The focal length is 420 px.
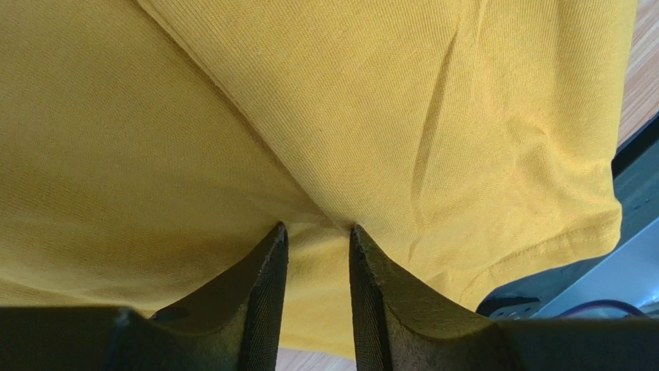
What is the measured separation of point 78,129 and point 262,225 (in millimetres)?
65

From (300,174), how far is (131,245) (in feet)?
0.178

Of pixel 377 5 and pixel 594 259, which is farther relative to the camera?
pixel 594 259

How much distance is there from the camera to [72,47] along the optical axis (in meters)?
0.084

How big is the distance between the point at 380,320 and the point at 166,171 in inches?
2.74

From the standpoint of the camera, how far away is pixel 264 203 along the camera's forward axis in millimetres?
135

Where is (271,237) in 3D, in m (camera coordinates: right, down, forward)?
(-0.018, 0.016, 0.128)

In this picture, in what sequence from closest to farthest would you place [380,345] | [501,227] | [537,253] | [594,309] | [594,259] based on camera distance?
1. [380,345]
2. [501,227]
3. [537,253]
4. [594,259]
5. [594,309]

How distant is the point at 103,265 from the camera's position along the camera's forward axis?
122mm

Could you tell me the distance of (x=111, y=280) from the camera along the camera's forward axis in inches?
5.06

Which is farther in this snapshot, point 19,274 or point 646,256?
point 646,256

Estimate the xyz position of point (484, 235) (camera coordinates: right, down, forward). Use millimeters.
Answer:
(73, 23, 198)

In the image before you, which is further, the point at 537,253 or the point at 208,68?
the point at 537,253

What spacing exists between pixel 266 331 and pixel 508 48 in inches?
4.20

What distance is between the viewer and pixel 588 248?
0.241 metres

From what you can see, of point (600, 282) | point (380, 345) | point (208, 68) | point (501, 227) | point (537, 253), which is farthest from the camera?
point (600, 282)

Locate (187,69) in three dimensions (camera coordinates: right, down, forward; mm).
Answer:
(-34, -27, 97)

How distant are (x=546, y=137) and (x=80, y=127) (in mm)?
155

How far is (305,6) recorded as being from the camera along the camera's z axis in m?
0.094

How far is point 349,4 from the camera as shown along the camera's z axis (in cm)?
9.8

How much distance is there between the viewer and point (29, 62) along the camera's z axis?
81 millimetres

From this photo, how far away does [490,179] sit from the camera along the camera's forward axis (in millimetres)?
166

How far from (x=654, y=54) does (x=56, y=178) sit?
8.47 inches
